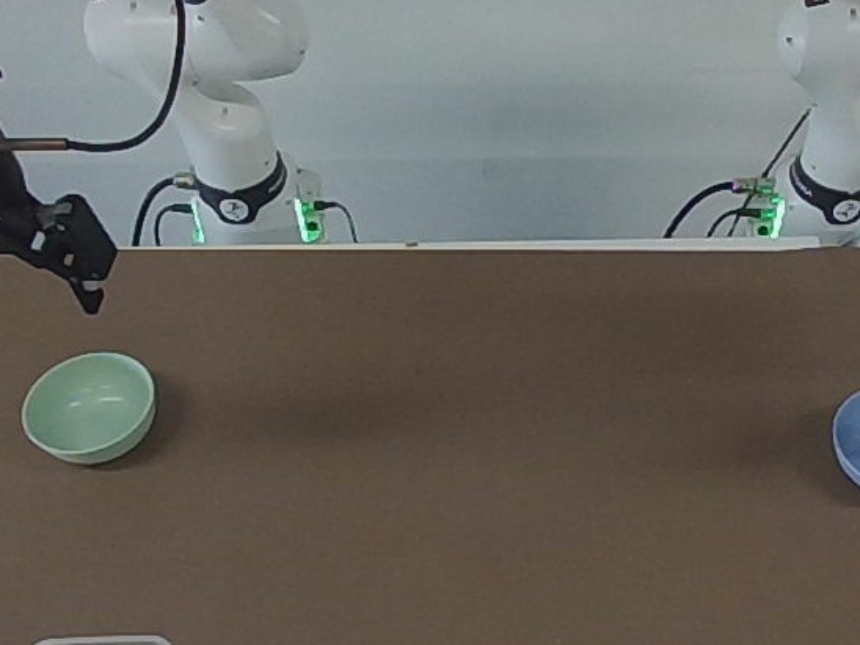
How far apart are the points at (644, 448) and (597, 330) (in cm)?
18.0
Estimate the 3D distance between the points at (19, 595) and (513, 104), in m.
1.234
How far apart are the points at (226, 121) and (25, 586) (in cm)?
60.4
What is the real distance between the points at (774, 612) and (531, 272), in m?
0.527
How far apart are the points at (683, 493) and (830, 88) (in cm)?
53.2
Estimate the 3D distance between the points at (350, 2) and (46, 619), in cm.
114.7
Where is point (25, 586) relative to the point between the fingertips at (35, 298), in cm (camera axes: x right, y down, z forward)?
-13.0, 25.3, 22.9
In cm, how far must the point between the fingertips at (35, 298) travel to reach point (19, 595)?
36.8
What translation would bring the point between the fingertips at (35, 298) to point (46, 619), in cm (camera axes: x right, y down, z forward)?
-10.1, 28.3, 21.3
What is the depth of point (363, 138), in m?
1.848
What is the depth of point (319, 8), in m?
1.630
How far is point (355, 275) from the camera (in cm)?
121.7
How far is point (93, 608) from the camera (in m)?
0.945
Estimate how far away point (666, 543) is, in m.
1.001
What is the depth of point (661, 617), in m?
0.952
